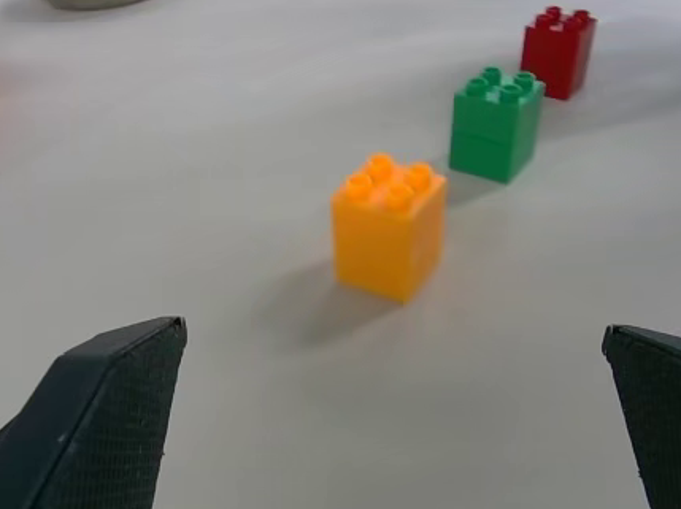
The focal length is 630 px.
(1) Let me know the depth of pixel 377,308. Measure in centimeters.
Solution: The depth is 22.3 cm.
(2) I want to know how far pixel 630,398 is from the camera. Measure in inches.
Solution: 3.6 in or so.
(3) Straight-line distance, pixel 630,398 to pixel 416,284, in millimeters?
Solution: roughly 137 mm
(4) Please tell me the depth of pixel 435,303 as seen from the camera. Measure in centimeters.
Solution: Around 22.2 cm.
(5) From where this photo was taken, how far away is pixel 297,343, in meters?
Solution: It's about 0.210 m away.
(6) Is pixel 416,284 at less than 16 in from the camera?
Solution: Yes
